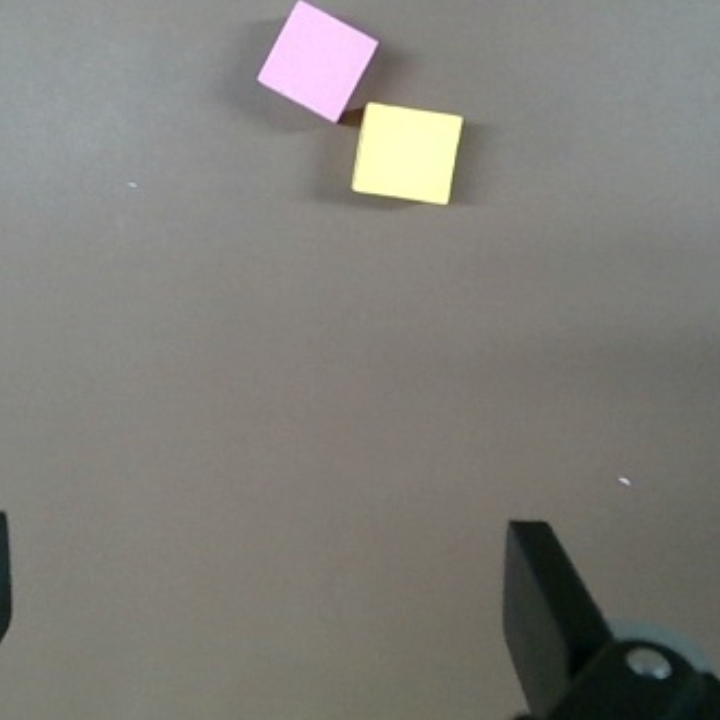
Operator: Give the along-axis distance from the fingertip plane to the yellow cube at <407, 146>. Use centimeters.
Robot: Estimated 40.8 centimeters.
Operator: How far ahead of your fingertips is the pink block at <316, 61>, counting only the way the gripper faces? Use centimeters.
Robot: About 40.5 centimeters along the axis.
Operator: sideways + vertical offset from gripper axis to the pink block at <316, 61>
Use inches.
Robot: In the end effector's frame, pointing the fingers straight at the pink block at <316, 61> calls for a shift of 0.5 inches right and 5.8 inches up.
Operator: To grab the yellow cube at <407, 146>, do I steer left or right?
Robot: It's right for the yellow cube at <407, 146>.
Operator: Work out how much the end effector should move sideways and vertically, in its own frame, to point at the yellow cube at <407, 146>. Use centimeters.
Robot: To line the gripper up with the yellow cube at <407, 146> in its own frame, it should move 7.4 centimeters right and 9.2 centimeters up.
